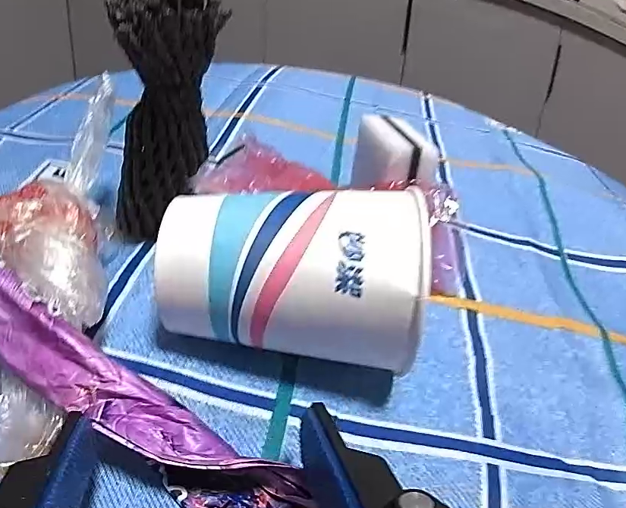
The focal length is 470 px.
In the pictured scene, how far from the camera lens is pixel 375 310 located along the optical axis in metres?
0.137

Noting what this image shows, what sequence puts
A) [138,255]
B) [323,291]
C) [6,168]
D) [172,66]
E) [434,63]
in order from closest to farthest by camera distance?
1. [323,291]
2. [172,66]
3. [138,255]
4. [6,168]
5. [434,63]

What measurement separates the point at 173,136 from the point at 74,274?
81 millimetres

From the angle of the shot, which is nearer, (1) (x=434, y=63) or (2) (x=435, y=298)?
(2) (x=435, y=298)

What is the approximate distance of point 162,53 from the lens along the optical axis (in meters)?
0.165

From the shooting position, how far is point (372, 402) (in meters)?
0.163

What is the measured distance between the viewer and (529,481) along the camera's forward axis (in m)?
0.140

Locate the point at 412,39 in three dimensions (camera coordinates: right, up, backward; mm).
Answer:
(313, 607, -1226)

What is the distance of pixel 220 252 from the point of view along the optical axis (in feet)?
0.472

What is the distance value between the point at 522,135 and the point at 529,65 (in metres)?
0.944

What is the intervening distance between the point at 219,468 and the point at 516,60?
1351 millimetres

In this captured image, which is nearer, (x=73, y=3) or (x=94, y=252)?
(x=94, y=252)

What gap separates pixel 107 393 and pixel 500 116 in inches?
54.16

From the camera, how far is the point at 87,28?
1497 millimetres

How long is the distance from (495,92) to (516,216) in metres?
1.112

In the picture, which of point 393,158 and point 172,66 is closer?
point 172,66

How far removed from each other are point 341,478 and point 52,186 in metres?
0.147

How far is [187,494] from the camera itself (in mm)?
114

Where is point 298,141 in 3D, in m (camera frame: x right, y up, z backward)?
(-0.008, 0.080, -0.330)

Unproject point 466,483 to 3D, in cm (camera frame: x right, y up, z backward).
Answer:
(5.5, -7.3, -13.8)

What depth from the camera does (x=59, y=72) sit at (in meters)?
1.545

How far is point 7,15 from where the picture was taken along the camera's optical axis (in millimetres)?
1202

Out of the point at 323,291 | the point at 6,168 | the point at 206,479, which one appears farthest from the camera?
the point at 6,168
